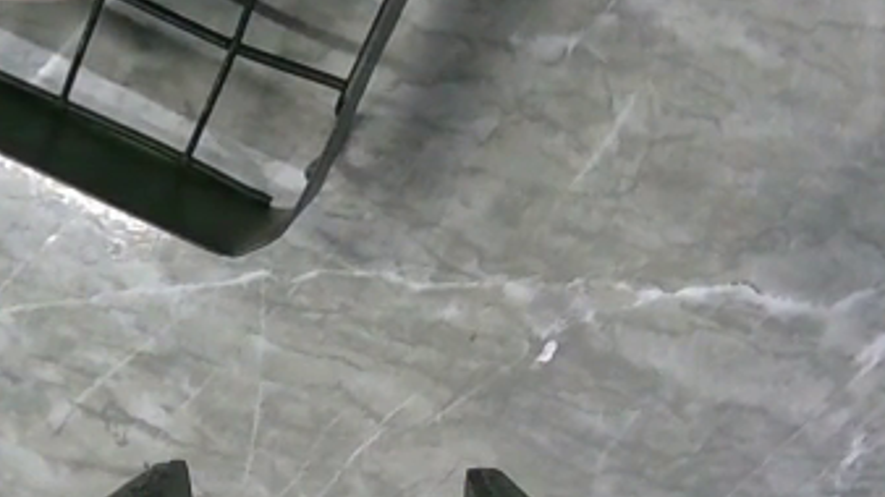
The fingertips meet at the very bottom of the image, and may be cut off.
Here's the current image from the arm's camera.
**Follow the gripper's pointing line: does it get within 0.051 metres of the rack at 56,116?**
no

**How far should the end effector advance along its axis to be level with the rack at 56,116?**
0.131 metres

